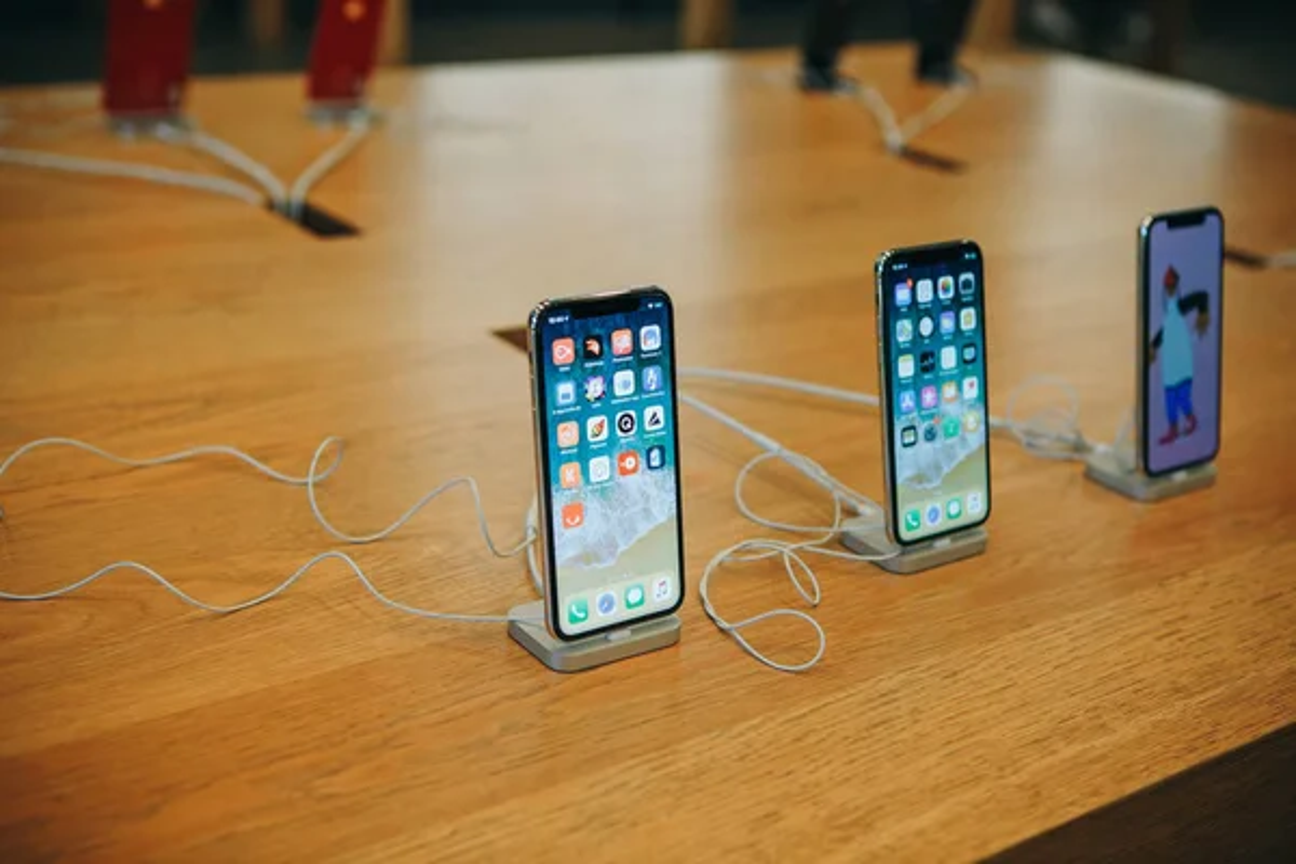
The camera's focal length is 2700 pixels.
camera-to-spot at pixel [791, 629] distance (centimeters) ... 117.7
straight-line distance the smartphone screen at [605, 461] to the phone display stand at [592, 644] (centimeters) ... 7.8
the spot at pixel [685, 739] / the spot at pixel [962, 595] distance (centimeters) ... 18.6
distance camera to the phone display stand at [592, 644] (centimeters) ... 113.6
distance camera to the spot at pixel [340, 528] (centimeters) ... 124.4
